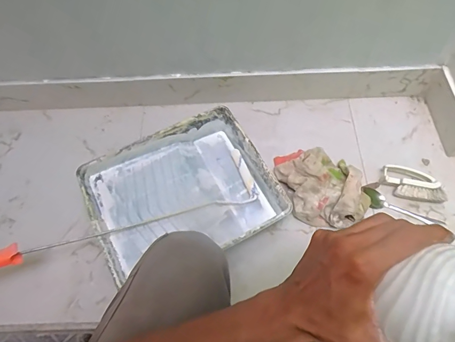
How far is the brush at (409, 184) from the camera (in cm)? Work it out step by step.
Opposite edges: (378, 180), (446, 195)
Physical size across the line of sight ≈ 14.3 cm
Size in pixels = sqrt((446 - 378)^2 + (195 - 180)^2) = 70 px
Focal length ≈ 350 px
Distance from the camera = focal length * physical size / size in pixels = 350 * 14.3 / 70 = 71.5 cm
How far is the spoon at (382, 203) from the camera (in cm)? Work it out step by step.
Opposite edges: (362, 186), (444, 225)
Physical size across the line of sight ≈ 18.2 cm
Size in pixels = sqrt((444 - 362)^2 + (225 - 186)^2) = 91 px
Distance from the camera = focal length * physical size / size in pixels = 350 * 18.2 / 91 = 70.0 cm
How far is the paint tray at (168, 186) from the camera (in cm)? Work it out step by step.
Opposite edges: (94, 230), (263, 160)
Physical size across the line of sight ≈ 36.8 cm
Size in pixels = sqrt((263 - 94)^2 + (230 - 160)^2) = 183 px
Distance from the camera = focal length * physical size / size in pixels = 350 * 36.8 / 183 = 70.4 cm
